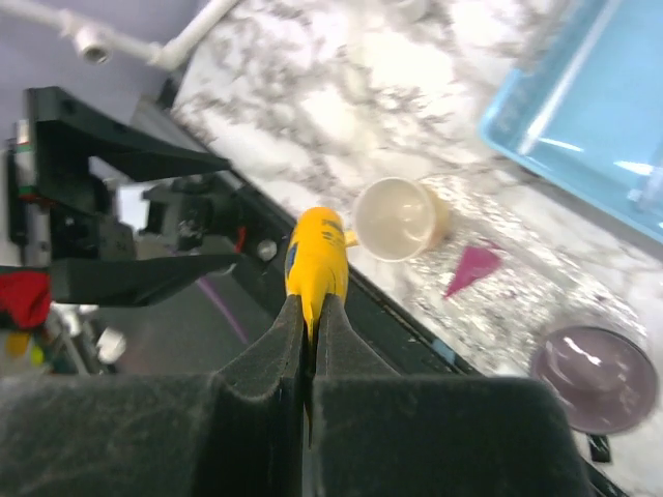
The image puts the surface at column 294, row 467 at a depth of 8.4 centimeters.
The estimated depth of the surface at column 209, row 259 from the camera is 27.4 centimeters.
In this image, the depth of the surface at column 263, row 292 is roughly 59.7 centimeters.
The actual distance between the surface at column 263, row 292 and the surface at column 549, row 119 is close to 42.0 centimeters.
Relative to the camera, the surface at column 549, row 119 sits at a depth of 40.0 centimeters.
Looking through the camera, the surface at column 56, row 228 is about 22.2 centimeters away.
